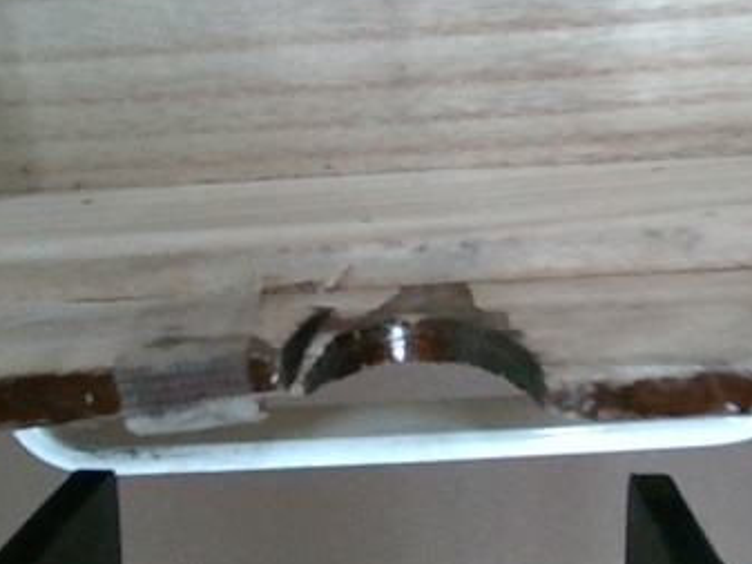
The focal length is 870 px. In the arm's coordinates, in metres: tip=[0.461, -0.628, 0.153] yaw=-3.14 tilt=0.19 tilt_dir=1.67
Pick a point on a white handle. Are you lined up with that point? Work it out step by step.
White handle: pixel (400, 438)
Spot straight below the gripper: (379, 412)
Offset right in the picture: about 0.006 m
Offset up in the picture: about 0.025 m (measured in the arm's xy plane; from this camera angle, the point appears below the landing spot)
Picture right, in the arm's axes = (cos(yaw), sin(yaw)) = (cos(-3.14), sin(-3.14)) = (-1.000, -0.002)
Picture up, in the arm's axes = (-sin(yaw), cos(yaw)) = (0.002, -1.000)
Move = offset right * picture right + offset up * picture up = 0.006 * (-1.000, -0.002) + 0.025 * (0.002, -1.000) = (-0.006, -0.025) m
Goal = tip + move = (0.461, -0.628) + (-0.006, -0.025) = (0.455, -0.653) m
Distance to move = sqrt((-0.006)^2 + (-0.025)^2) = 0.026 m
Lined up (within 0.02 m)? 0.026 >= 0.02, so no
